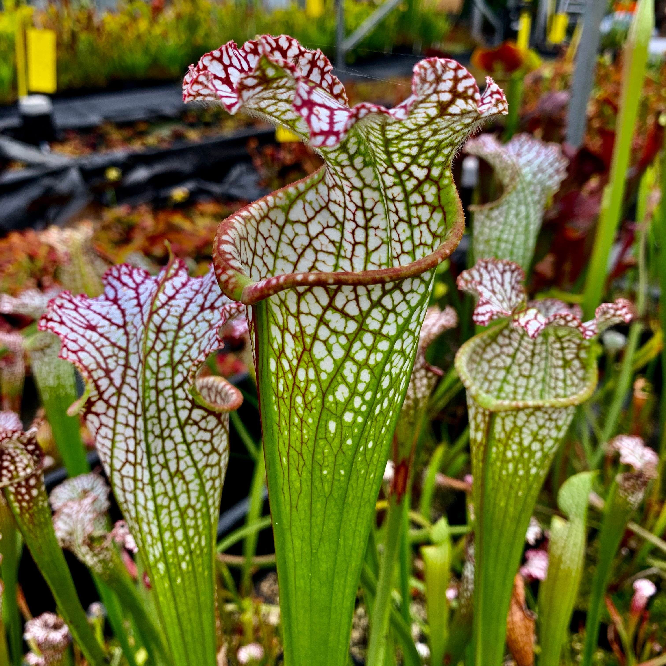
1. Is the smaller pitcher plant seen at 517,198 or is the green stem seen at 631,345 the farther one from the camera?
The green stem.
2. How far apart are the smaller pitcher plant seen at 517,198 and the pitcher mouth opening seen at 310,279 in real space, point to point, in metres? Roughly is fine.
0.19 m.
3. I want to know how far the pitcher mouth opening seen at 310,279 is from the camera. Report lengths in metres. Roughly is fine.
0.25 m.
